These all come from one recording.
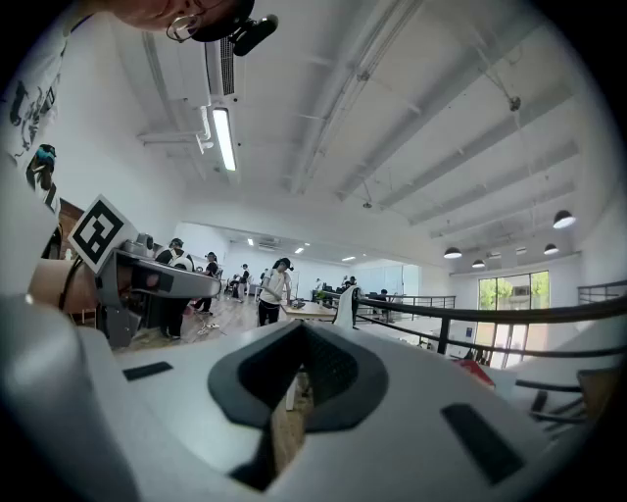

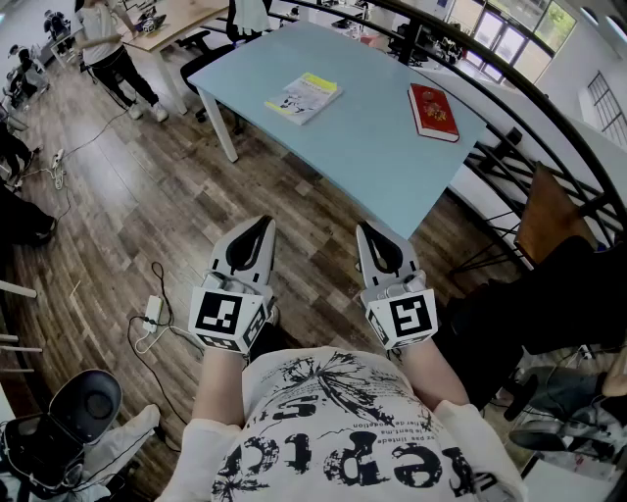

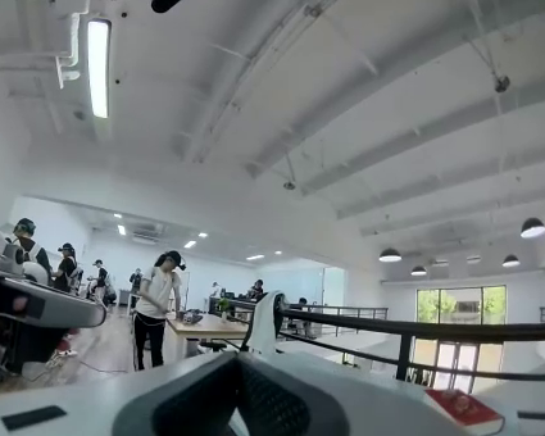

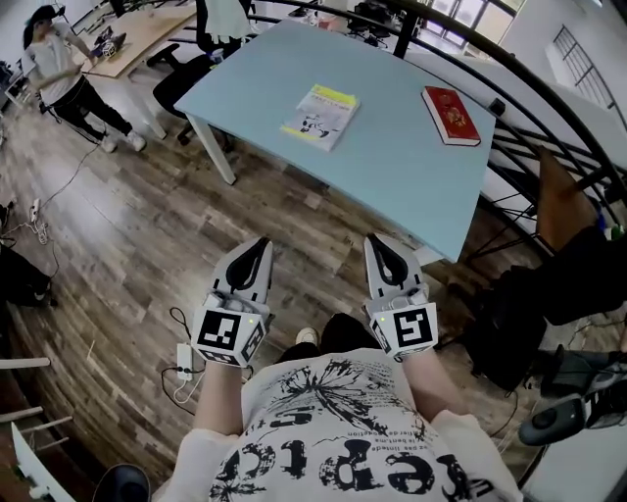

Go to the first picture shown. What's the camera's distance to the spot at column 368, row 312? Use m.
4.39
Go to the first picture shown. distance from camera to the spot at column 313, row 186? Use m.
3.80
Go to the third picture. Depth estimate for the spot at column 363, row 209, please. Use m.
5.11
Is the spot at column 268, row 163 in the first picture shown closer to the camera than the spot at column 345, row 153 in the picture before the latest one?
yes
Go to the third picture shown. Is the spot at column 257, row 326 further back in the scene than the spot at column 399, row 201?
no
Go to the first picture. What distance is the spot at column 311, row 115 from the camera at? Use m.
1.82
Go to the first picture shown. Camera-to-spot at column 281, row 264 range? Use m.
2.52
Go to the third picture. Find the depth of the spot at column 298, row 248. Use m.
4.62
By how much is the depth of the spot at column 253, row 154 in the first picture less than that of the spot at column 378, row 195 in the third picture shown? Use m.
2.08
